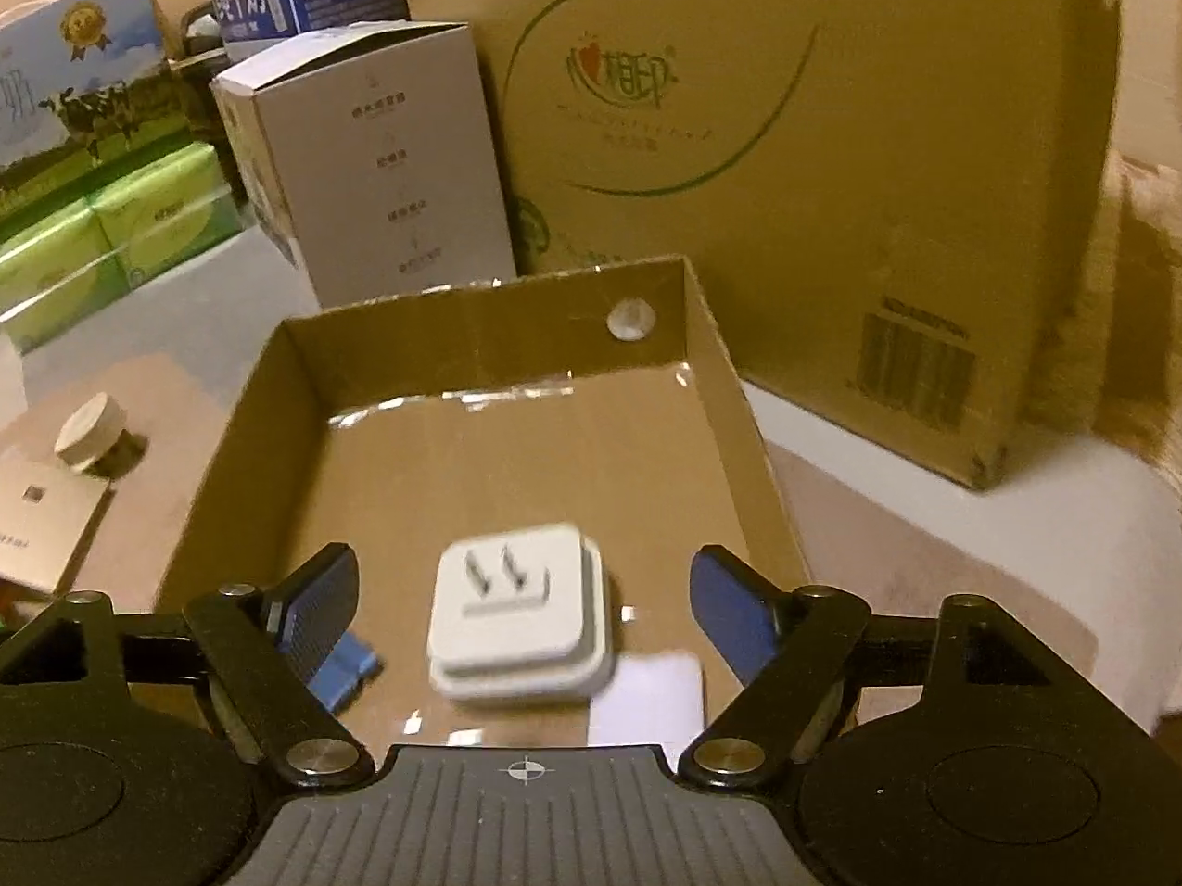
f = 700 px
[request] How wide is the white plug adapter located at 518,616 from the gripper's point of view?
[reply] 6 cm
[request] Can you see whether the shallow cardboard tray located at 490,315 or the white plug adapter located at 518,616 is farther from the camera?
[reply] the shallow cardboard tray
